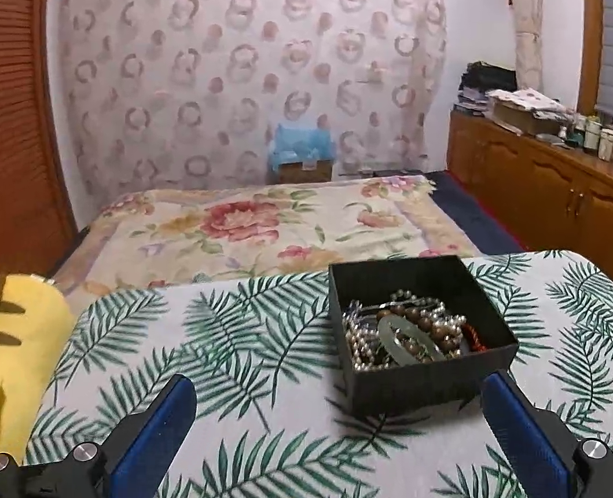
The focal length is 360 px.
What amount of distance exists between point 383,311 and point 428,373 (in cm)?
8.5

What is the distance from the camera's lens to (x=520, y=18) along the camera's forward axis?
5.062 ft

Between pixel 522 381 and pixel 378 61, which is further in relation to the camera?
pixel 378 61

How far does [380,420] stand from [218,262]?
80.3 centimetres

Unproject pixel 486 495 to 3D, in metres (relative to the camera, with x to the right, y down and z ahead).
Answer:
(0.118, 0.165, 0.174)

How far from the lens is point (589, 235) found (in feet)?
3.711

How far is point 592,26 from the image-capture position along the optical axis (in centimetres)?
116.1

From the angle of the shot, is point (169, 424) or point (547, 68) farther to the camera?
point (547, 68)

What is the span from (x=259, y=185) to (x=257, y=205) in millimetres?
914

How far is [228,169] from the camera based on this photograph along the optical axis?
6.897 feet

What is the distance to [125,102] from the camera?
178.1 centimetres

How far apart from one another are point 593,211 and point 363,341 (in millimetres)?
1401

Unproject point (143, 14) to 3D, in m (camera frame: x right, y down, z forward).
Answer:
(-0.953, -1.339, 1.551)

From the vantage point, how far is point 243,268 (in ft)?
3.088

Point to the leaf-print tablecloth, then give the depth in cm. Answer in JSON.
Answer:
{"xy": [283, 490], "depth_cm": 19.5}

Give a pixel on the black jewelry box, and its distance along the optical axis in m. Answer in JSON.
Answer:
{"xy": [433, 385], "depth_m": 0.231}

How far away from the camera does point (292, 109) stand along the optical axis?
2.013 meters

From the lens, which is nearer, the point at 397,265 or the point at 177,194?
the point at 397,265

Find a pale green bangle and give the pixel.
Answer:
[407,342]

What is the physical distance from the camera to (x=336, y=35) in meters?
1.812
